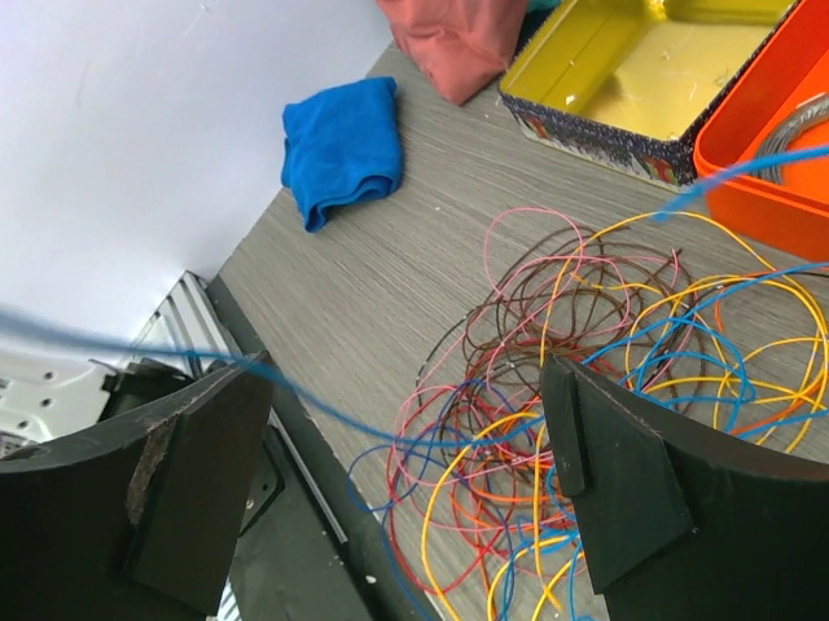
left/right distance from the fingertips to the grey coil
From here, 22.3 centimeters right.

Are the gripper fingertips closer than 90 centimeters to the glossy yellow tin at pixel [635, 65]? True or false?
True

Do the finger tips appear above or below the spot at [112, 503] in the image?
In the image, the finger tips are above the spot at [112, 503].

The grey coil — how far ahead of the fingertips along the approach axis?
18.6 centimeters.

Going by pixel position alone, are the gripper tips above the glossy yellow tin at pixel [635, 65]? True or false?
False.

